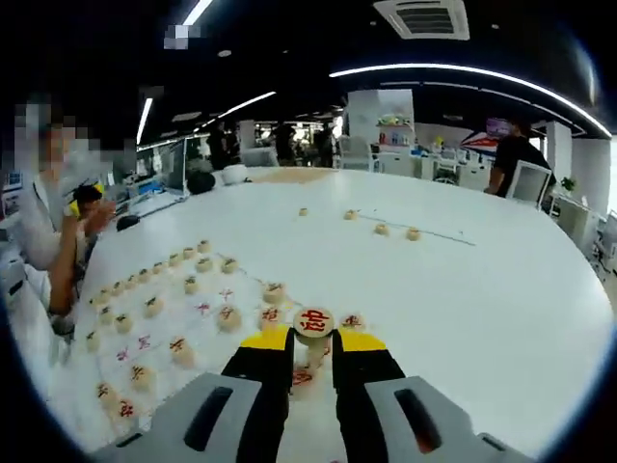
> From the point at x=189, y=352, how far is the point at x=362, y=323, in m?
I'd say 0.160 meters.
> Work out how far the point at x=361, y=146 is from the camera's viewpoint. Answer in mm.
Close to 2512 millimeters.
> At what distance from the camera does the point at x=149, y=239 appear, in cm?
Somewhere near 38.0 centimeters.
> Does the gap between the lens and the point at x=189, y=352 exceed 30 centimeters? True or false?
False.
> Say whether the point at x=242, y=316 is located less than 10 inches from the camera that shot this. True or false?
True.
